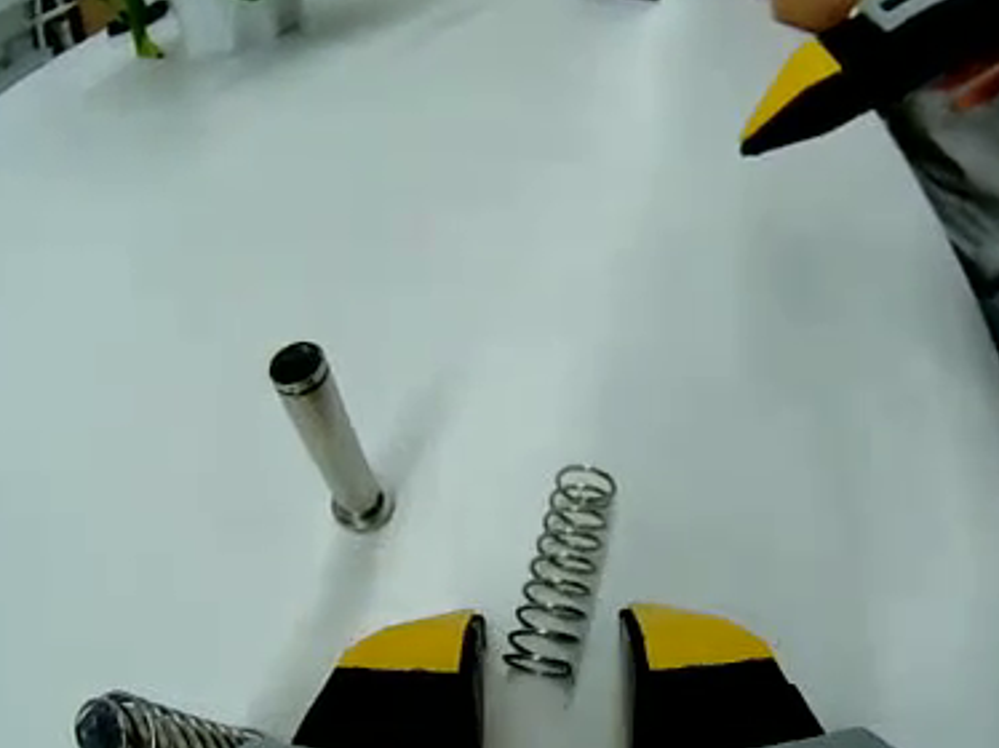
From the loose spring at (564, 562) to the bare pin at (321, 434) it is 69 millimetres.
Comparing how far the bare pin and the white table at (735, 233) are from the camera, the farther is the white table.
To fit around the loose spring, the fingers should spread 18 millimetres.
